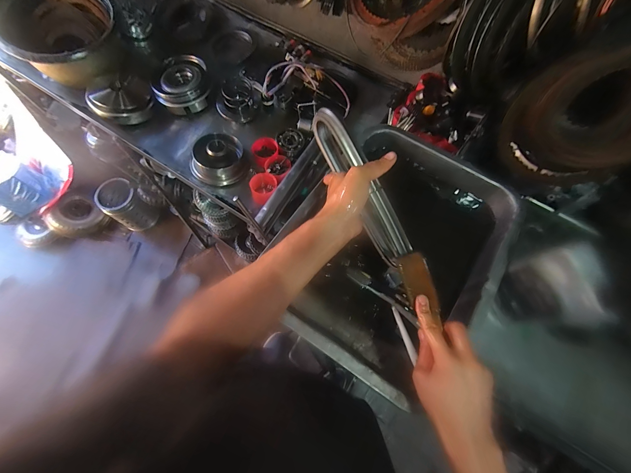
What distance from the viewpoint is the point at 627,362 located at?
1.814 feet

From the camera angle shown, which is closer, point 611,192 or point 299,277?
point 299,277

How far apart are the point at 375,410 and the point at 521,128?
125.1cm

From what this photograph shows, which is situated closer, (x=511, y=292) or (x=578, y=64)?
(x=578, y=64)

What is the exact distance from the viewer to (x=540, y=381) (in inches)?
21.47

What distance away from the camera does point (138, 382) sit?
1.121 ft

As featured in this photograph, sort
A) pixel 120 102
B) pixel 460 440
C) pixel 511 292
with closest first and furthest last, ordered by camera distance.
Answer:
1. pixel 460 440
2. pixel 511 292
3. pixel 120 102

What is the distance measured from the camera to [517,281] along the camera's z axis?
52.2 cm

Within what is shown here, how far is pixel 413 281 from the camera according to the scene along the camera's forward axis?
0.405 meters

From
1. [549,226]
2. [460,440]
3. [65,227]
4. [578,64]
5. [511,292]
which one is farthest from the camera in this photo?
[65,227]

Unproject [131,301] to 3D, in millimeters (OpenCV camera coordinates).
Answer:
(-998, 350, 1553)

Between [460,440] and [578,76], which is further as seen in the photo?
[578,76]

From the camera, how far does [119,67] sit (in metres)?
0.964

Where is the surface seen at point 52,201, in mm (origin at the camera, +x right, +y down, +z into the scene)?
(-1470, -193, 1599)

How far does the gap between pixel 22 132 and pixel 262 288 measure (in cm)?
215.5

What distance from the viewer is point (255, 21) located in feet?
3.242

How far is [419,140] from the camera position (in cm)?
66.2

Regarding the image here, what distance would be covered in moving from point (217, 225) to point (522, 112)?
99.5 cm

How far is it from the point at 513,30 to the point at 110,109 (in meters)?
0.959

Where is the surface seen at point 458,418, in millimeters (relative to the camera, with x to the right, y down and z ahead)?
(159, 203, 319)

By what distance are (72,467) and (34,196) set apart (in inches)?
74.30

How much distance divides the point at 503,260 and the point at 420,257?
0.770ft

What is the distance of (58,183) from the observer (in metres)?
1.652
